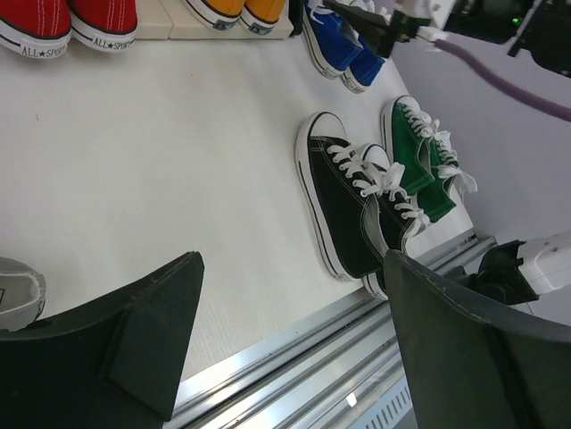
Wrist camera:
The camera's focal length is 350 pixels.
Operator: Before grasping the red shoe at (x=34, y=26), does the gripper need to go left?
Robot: Yes
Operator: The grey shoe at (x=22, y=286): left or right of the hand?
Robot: Left
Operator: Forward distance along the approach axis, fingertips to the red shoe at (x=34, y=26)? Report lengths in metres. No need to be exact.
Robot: About 0.22 metres
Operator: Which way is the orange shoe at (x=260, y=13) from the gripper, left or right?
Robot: Left
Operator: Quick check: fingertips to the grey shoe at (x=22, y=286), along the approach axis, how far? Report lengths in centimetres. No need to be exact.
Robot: About 2 centimetres
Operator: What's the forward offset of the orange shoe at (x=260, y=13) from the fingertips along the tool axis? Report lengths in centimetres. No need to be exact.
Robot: About 44 centimetres
